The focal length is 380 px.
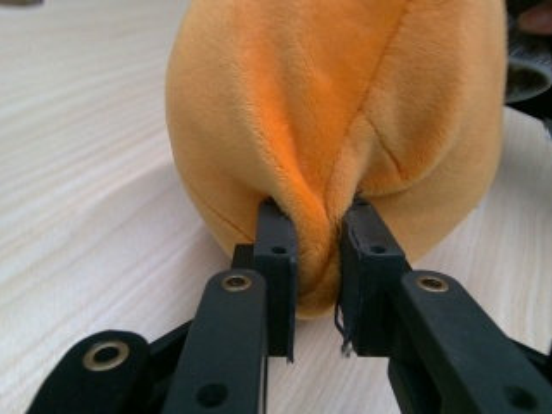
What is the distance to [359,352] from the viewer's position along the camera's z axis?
0.269 feet

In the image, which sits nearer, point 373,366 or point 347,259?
point 347,259

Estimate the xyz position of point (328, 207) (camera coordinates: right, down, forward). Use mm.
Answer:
(13, 0, 92)

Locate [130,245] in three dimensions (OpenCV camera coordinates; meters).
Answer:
(-0.061, 0.016, 0.157)

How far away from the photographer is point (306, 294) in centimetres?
9.5

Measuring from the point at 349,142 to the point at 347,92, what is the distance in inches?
0.52

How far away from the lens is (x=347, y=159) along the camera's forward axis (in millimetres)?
88

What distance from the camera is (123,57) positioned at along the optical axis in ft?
0.922

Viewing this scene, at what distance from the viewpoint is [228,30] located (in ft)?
0.260

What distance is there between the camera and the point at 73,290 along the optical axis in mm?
137

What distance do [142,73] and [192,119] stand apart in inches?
8.07

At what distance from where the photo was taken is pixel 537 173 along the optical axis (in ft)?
0.937

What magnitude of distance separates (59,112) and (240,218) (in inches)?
6.50

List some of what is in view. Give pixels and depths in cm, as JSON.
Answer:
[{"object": "plush", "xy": [316, 233], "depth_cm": 9.1}]

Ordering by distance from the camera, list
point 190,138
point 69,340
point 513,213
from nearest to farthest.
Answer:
point 190,138
point 69,340
point 513,213

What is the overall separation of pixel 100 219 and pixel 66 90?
11.7 cm

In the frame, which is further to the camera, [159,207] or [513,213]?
[513,213]

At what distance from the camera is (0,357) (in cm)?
11.6
